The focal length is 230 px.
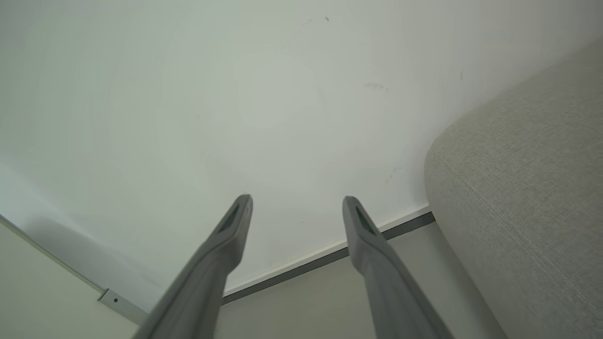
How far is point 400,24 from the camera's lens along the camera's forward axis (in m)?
0.436

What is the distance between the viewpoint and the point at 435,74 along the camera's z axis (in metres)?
0.478

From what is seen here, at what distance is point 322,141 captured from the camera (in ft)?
1.887

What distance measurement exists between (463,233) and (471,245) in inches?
0.91

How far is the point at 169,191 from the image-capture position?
27.11 inches

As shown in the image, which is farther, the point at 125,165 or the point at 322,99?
the point at 125,165

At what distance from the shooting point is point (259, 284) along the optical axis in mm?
888

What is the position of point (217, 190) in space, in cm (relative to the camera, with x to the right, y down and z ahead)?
(-23.5, 0.9, 67.5)

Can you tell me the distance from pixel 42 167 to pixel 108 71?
0.439 metres

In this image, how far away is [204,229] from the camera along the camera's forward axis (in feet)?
2.484

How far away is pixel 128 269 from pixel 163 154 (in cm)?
59.7

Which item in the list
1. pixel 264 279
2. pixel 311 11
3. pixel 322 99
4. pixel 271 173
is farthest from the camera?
pixel 264 279

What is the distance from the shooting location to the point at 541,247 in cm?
19.3

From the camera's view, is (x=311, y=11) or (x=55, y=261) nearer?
(x=311, y=11)

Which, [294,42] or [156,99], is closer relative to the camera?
[294,42]

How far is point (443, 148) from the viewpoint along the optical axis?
14.87 inches

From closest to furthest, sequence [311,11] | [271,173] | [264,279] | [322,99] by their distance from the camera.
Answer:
[311,11], [322,99], [271,173], [264,279]

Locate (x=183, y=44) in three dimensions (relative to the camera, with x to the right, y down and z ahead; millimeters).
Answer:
(-245, -310, 480)

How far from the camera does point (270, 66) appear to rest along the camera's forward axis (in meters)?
0.494

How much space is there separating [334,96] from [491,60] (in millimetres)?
340

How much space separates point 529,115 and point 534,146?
0.062 metres

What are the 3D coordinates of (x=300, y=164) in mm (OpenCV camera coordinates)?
(9, -63, 613)

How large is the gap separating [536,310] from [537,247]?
0.187ft
